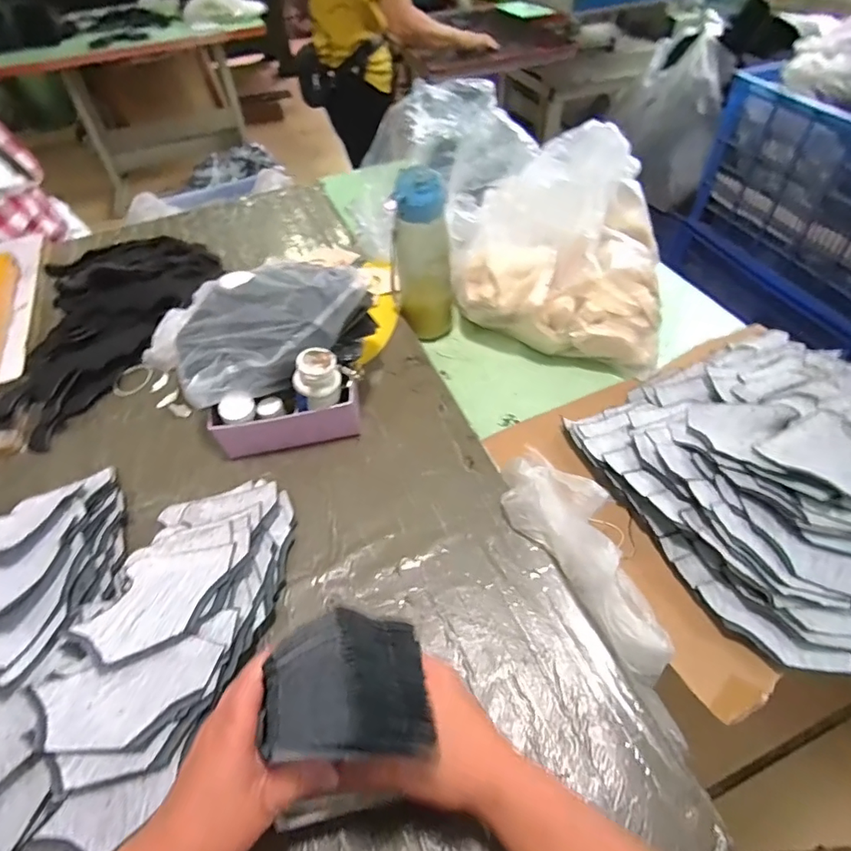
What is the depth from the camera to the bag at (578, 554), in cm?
49.1
